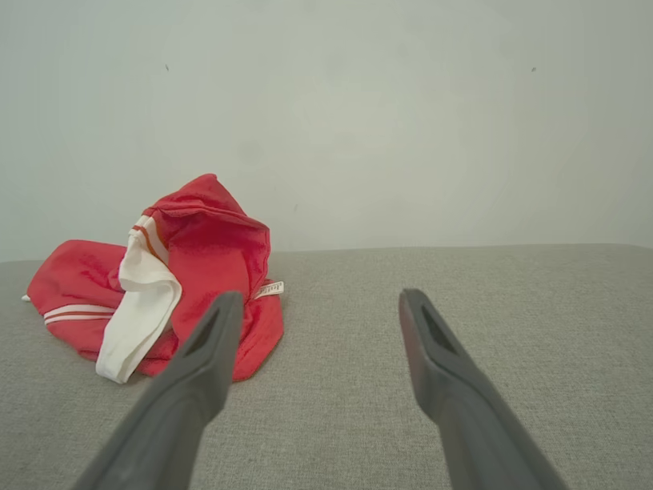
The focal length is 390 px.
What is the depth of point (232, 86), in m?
0.61
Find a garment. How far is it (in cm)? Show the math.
Position in the image: (199, 255)
Opposite edges: (75, 350), (269, 255)
Span in pixels = sqrt((269 - 75)^2 + (350 - 255)^2) = 216 px
Actual span: about 16.7 cm
Depth = focal length * actual span / span in pixels = 390 * 16.7 / 216 = 30.2 cm
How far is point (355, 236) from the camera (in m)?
0.69
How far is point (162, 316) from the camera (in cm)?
28.0
